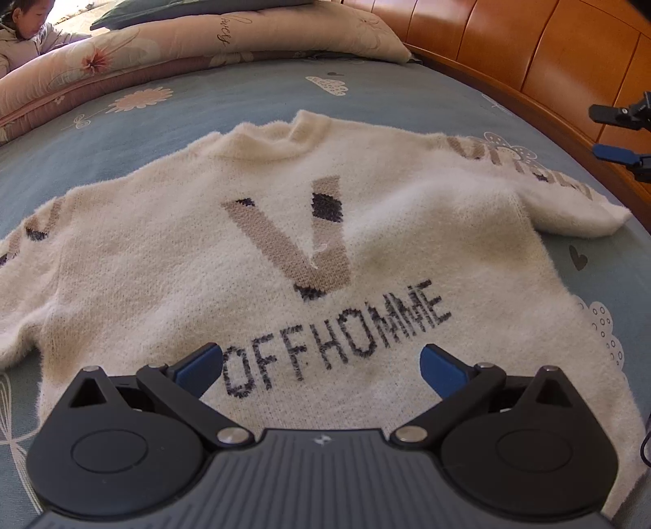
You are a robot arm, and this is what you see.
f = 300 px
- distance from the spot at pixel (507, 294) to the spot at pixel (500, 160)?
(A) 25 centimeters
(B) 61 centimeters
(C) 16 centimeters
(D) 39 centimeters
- A
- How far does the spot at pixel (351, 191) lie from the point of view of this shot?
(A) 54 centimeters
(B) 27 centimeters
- B
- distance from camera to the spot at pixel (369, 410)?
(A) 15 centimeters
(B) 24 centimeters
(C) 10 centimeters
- A
